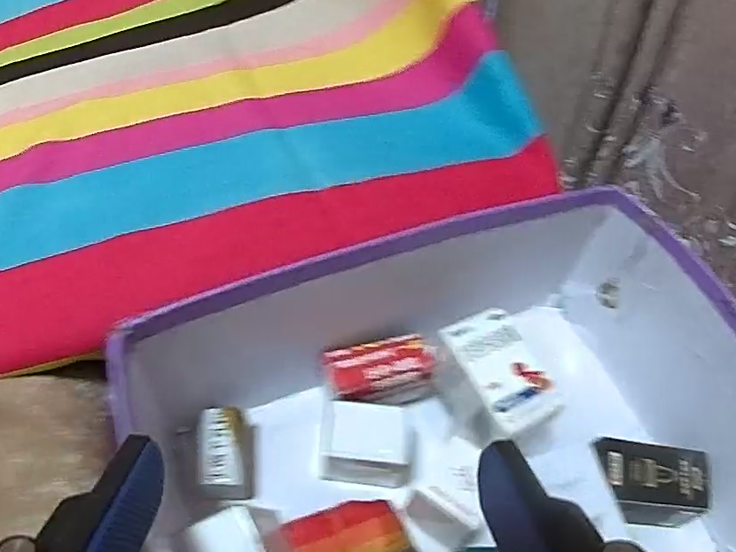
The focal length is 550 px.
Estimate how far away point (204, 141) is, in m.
0.321
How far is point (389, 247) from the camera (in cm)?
26.4
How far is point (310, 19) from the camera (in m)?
0.413
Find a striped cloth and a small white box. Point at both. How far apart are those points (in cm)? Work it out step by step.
Striped cloth: pixel (84, 97), depth ≈ 35.6 cm
Small white box: pixel (365, 441), depth ≈ 27.6 cm
Difference across the image ≈ 29.8 cm
Depth difference = 35.6 - 27.6 = 8.0 cm
Total distance = sqrt(difference across the image^2 + depth difference^2) = sqrt(29.8^2 + 8.0^2) = 30.9 cm
